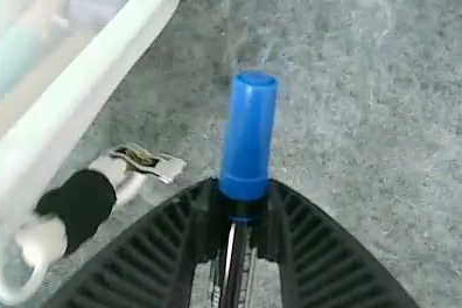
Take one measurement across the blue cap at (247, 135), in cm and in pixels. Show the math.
Physical size ~ 1.1 cm
Endpoints: (225, 133), (271, 138)
Apparent size = sqrt((271 - 225)**2 + (138 - 133)**2) = 46 px
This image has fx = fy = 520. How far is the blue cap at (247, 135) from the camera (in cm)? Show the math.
Depth = focal length * physical size / apparent size = 520 * 1.1 / 46 = 12.4 cm
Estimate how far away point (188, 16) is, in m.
0.258
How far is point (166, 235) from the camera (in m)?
0.110
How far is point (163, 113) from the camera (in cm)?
26.4
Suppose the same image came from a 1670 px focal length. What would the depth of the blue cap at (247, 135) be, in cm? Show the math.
Depth = focal length * physical size / apparent size = 1670 * 1.1 / 46 = 39.9 cm
